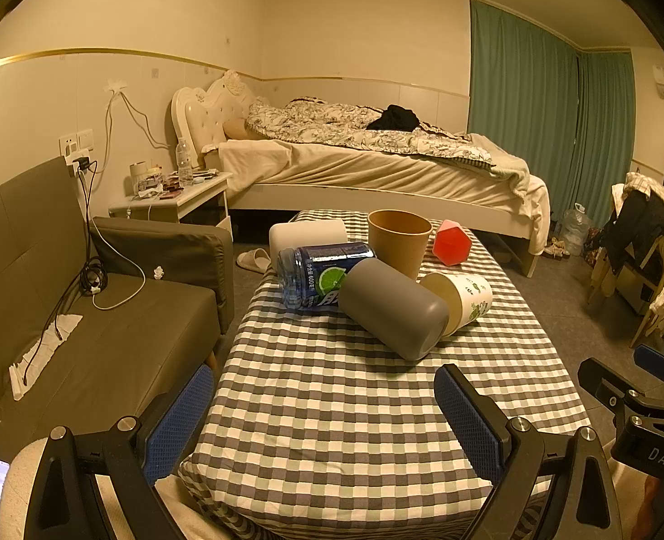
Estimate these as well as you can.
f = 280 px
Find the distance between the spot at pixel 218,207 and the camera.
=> 1288 millimetres
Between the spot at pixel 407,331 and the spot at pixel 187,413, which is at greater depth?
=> the spot at pixel 407,331
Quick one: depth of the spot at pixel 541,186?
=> 1185 millimetres
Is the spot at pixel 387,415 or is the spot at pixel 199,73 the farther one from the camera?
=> the spot at pixel 199,73
